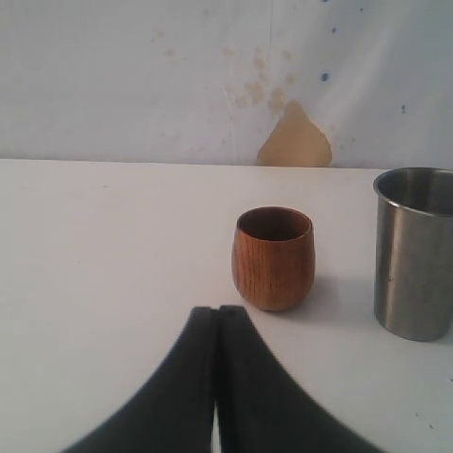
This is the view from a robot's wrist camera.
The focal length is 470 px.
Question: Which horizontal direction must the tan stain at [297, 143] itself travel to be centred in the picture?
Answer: Left

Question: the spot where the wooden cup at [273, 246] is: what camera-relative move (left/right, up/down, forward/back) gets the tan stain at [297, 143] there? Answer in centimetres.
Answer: 7.5cm left; 12.7cm down; 29.2cm back

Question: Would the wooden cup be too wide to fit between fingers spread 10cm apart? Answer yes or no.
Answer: No

